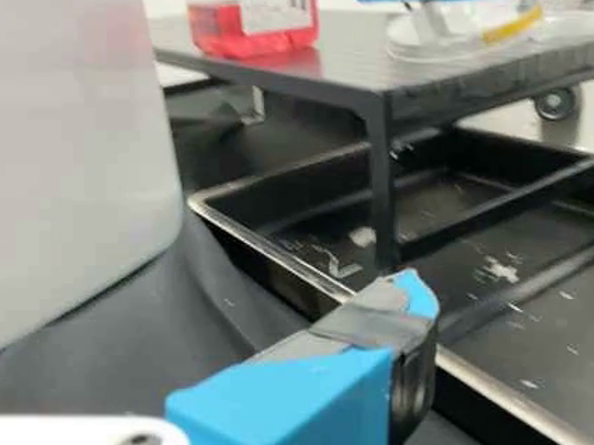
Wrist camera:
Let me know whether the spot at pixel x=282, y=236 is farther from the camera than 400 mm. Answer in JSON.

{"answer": true}

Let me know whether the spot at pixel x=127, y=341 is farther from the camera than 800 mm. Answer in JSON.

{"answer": false}

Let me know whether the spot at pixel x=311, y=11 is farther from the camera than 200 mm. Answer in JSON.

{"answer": true}

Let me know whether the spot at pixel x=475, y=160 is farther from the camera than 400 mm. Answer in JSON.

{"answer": true}

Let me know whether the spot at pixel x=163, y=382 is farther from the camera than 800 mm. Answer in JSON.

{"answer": false}

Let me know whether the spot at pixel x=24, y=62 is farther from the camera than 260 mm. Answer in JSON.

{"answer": true}

